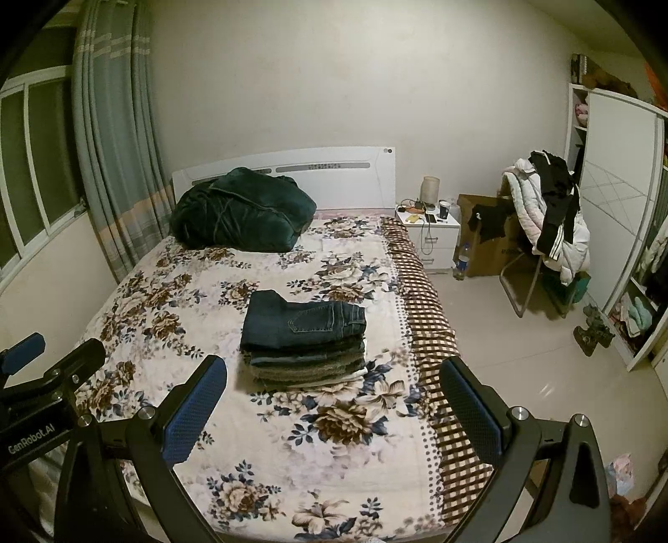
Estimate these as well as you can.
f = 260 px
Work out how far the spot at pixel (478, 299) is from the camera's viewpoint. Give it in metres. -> 1.755 m
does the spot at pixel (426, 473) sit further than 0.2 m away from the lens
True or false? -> true
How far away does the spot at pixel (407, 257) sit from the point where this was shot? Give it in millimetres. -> 1298 mm
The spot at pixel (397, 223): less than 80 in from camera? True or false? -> true
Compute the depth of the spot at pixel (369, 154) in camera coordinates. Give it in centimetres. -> 169.7 cm
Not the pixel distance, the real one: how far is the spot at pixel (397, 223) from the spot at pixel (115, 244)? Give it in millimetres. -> 1926 mm
